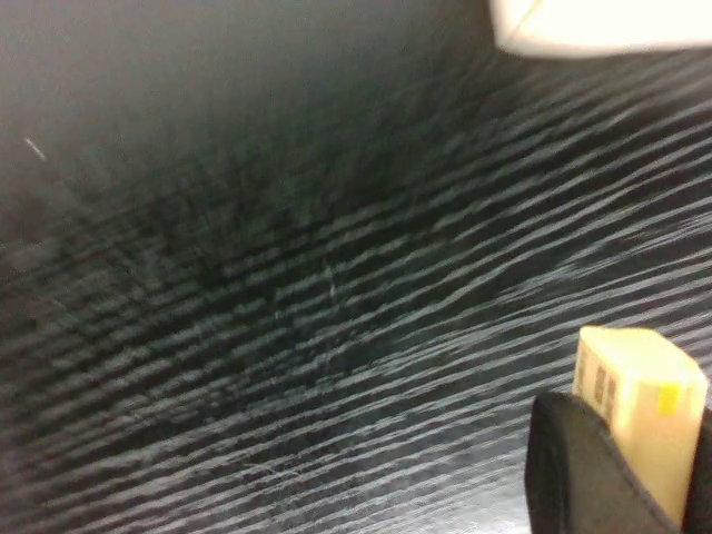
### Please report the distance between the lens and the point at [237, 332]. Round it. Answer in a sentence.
The point at [237, 332] sits 19 cm from the camera.

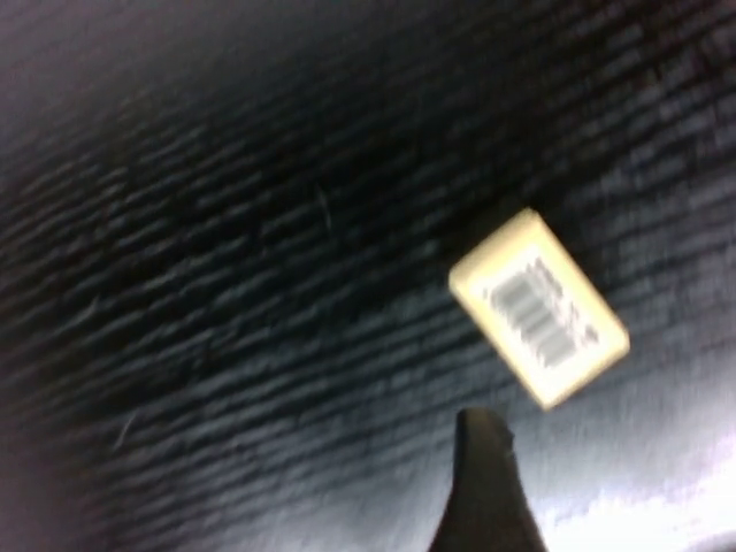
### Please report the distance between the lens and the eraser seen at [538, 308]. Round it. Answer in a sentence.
The eraser seen at [538, 308] sits 15 cm from the camera.

